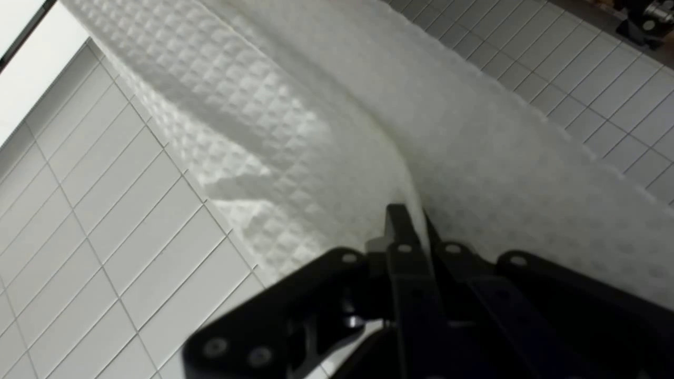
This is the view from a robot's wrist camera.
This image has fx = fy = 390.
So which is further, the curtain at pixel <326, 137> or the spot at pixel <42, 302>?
Looks like the spot at pixel <42, 302>.
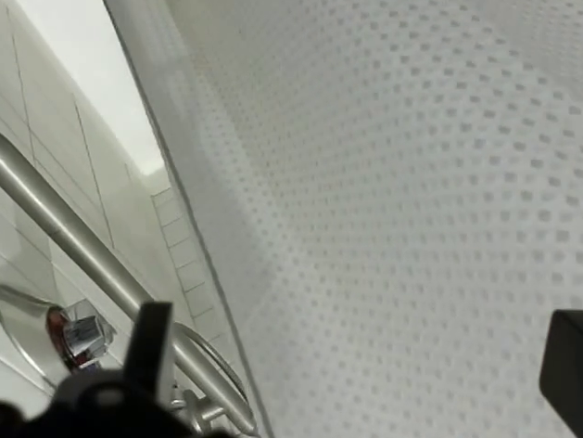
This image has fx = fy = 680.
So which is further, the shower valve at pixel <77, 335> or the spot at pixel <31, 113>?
Looks like the spot at pixel <31, 113>.
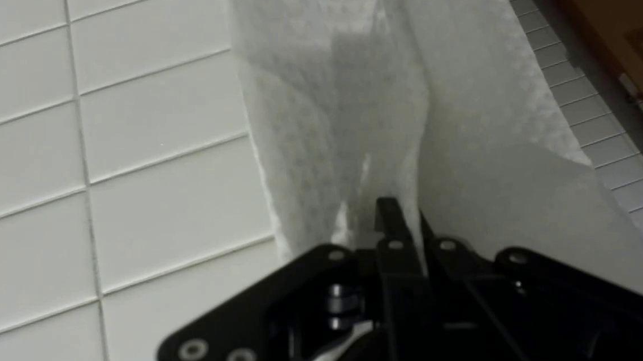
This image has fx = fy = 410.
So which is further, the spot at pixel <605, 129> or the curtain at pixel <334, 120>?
Looks like the spot at pixel <605, 129>.
